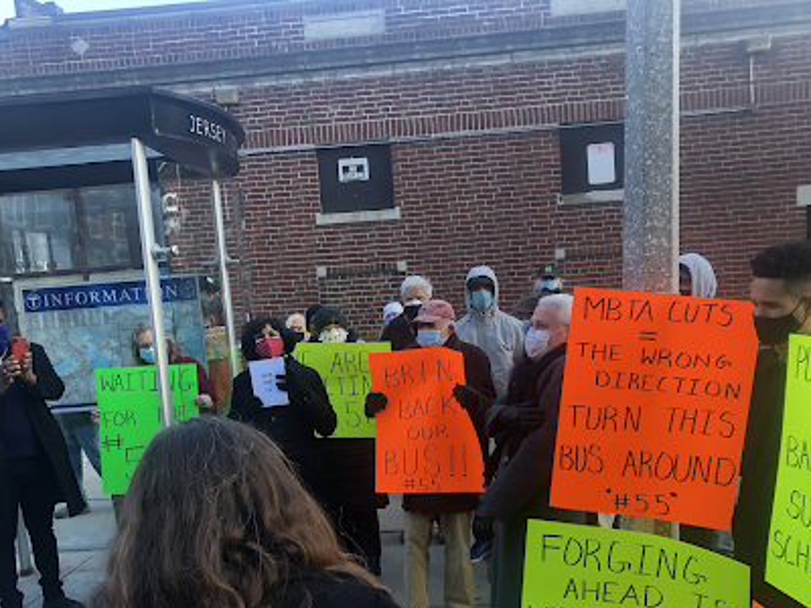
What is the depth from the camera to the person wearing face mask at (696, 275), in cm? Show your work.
Edges: (691, 252), (707, 298)
True size parallel to the image plane ≈ 24.3 cm
Size in the image = sqrt((707 - 691)^2 + (298 - 252)^2) = 49 px
Focal length ≈ 720 px
Distance = focal length * true size / size in the image = 720 * 24.3 / 49 = 357.1 cm
